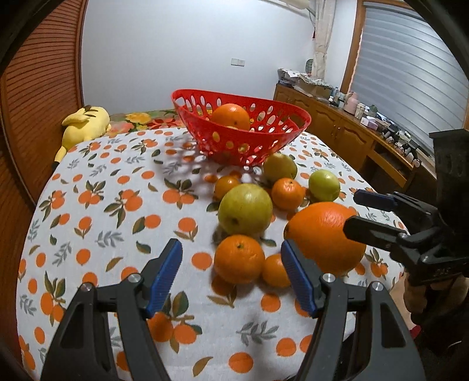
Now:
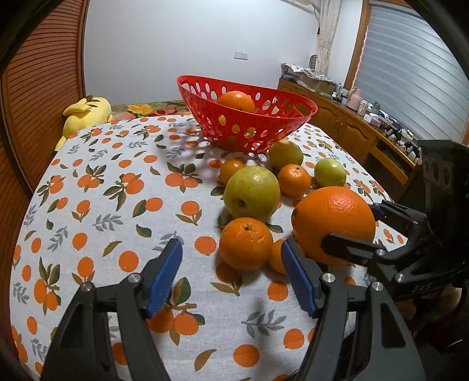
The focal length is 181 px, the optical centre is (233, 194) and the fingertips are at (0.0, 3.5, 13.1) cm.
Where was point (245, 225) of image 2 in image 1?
[238, 244]
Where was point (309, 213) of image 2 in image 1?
[301, 229]
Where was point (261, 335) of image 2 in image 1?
[255, 344]
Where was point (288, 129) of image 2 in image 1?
[282, 142]
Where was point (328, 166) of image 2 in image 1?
[322, 178]
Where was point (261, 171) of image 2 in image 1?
[253, 190]
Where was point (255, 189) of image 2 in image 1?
[247, 209]
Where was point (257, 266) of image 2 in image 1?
[251, 279]
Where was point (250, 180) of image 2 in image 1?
[242, 200]
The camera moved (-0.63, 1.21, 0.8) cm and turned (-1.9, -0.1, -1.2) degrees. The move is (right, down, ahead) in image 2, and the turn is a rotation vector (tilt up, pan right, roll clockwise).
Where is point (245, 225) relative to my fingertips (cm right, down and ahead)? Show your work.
In image 1: (238, 244)
Lens distortion: small
With the camera's turn undone = (238, 244) rotated by (1.9, 0.1, 1.2) degrees = (237, 238)
Disparity in y = 238 - 225 = 13 px
Pixels from centre = 238 - 194 = 44 px
Depth = (focal length * move down - pixels from centre * move ahead) / disparity = (181 * 1.21 - 44 * 0.8) / 13 = (219.01 - 35.2) / 13 = 183.81 / 13 = 14.1 cm
Right of the camera = (x - centre x) * depth / focal length = (245 - 233) * 14.1 / 181 = 0.9 cm
Down from the camera = (y - centre y) * depth / focal length = (225 - 194) * 14.1 / 181 = 2.4 cm
Offset = (right, down, depth) - fingertips = (0.9, 2.4, 14.1) - (0.0, 3.5, 13.1) = (0.9, -1.1, 1.0) cm
If I closed now, would that point be between the fingertips? maybe
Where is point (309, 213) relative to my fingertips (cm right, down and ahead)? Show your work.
In image 1: (301, 229)
Lens distortion: too large to triangulate
Depth by eye: about 14.4 cm
Right of the camera: about 6.6 cm
Down from the camera: about 1.6 cm
Offset = (right, down, depth) - fingertips = (6.6, 1.6, 14.4) - (0.0, 3.5, 13.1) = (6.6, -1.9, 1.3) cm
If I closed now, would that point be between the fingertips? no
